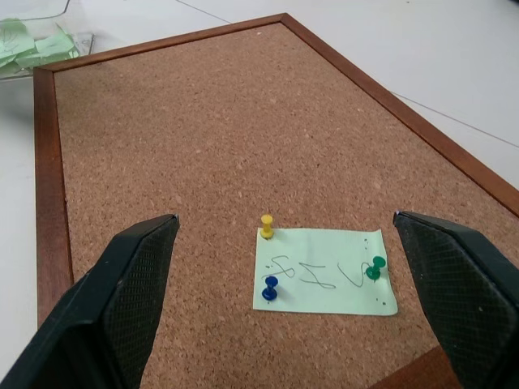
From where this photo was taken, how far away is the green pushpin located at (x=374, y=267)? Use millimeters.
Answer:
172 millimeters
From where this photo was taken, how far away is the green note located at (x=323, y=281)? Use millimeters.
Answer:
174 millimeters
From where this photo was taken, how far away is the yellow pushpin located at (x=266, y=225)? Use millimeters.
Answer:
185 millimeters
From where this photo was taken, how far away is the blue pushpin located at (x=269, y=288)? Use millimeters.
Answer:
168 millimeters
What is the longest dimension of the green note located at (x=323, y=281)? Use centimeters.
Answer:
7.3 centimeters
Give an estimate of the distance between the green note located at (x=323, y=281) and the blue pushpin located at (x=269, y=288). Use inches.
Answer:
1.2 inches
